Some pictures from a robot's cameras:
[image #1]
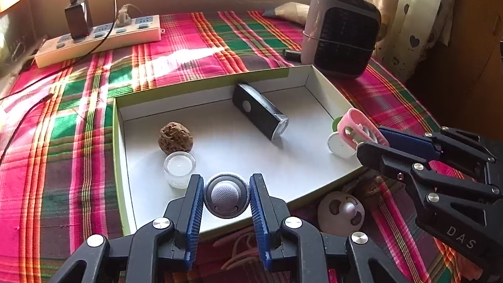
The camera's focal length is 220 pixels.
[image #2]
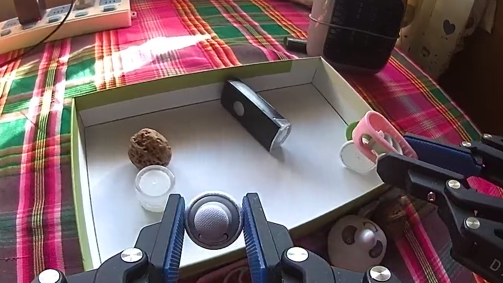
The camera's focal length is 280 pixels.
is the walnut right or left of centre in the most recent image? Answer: left
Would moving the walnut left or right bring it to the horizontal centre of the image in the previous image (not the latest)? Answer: right
